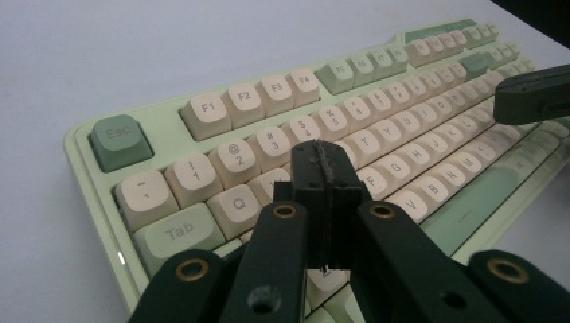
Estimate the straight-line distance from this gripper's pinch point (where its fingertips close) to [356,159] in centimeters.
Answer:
4.4

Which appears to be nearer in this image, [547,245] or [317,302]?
[317,302]

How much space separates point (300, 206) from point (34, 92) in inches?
6.81

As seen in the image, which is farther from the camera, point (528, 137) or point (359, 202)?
point (528, 137)

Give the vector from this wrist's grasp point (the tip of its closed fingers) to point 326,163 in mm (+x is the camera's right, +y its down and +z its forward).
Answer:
(3, -1, -19)

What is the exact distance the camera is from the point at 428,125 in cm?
17.7

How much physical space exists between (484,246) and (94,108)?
0.718 feet

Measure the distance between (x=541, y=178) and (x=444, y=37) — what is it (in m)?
0.126

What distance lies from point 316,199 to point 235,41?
19.1 centimetres

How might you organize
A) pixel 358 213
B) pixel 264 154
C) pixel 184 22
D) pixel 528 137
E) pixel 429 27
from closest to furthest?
pixel 358 213, pixel 264 154, pixel 528 137, pixel 184 22, pixel 429 27

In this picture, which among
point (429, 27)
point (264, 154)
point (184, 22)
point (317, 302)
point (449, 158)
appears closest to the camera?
point (317, 302)

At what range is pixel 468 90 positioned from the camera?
20.8 cm

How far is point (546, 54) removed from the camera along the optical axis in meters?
0.376

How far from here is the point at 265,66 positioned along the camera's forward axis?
221 mm

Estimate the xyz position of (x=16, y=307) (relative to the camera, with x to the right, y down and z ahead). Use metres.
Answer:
(-0.097, 0.053, 0.105)

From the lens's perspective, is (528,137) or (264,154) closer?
(264,154)

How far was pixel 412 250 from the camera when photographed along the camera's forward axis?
0.059 meters

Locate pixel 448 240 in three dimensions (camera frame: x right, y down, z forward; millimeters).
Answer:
(74, 36, 132)

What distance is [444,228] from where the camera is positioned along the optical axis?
13.5 cm

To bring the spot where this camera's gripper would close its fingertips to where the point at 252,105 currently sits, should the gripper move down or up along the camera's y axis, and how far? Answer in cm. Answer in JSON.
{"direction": "up", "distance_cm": 2.9}

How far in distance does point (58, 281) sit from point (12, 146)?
74 mm

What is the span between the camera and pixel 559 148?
0.205 meters

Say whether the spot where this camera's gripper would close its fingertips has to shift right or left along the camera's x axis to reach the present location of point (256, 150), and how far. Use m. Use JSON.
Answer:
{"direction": "left", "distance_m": 0.023}

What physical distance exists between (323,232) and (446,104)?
15.7cm

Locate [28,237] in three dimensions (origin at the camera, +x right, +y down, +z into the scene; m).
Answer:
(-0.105, 0.031, 0.119)

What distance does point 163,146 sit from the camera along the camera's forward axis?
0.125m

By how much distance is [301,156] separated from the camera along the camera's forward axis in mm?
97
